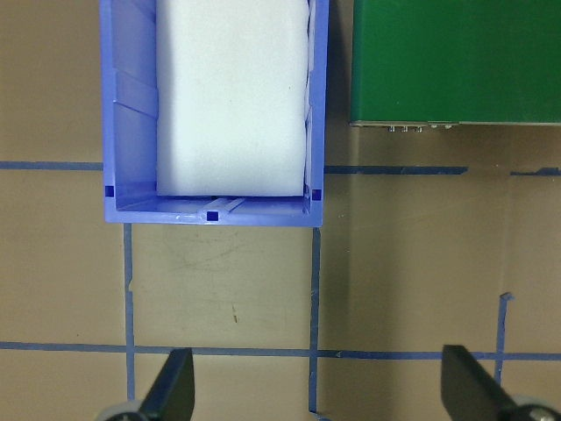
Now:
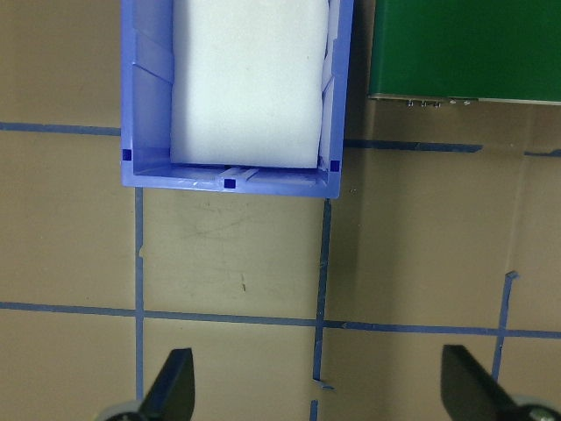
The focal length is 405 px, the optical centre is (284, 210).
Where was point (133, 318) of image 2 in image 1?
[124, 354]
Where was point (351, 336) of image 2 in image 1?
[346, 365]
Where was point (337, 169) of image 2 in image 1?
[319, 198]
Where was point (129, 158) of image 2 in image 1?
[111, 194]
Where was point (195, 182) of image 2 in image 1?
[177, 216]
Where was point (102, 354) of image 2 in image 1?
[93, 393]
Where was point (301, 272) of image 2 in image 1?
[292, 301]
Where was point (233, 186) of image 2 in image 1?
[216, 218]
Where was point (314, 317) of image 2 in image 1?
[307, 347]
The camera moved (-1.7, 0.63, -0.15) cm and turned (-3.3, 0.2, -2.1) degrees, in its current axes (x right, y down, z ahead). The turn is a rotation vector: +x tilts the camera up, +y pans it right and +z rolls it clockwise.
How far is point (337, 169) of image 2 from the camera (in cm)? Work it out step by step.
Same point in image 1: (319, 198)
Lens distortion: small
With the camera's turn undone = (319, 198) rotated by (3.3, -0.2, 2.1) degrees = (319, 176)
Disparity in x = 319 - 337 = -18 px
Pixels from centre = 319 - 284 = 35 px
Depth = (focal length * move right - pixels from centre * move ahead) / disparity = (405 * (-1.7) - 35 * (-0.15)) / (-18) = (-688.5 - (-5.25)) / (-18) = -683.25 / (-18) = 38.0 cm
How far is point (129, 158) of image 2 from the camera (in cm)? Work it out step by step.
Same point in image 1: (111, 194)
Lens distortion: small
With the camera's turn undone = (111, 194) rotated by (3.3, -0.2, 2.1) degrees = (110, 164)
Disparity in x = 110 - 129 = -19 px
Pixels from centre = 110 - 284 = -174 px
Depth = (focal length * move right - pixels from centre * move ahead) / disparity = (405 * (-1.7) - (-174) * (-0.15)) / (-19) = (-688.5 - 26.1) / (-19) = -714.6 / (-19) = 37.6 cm
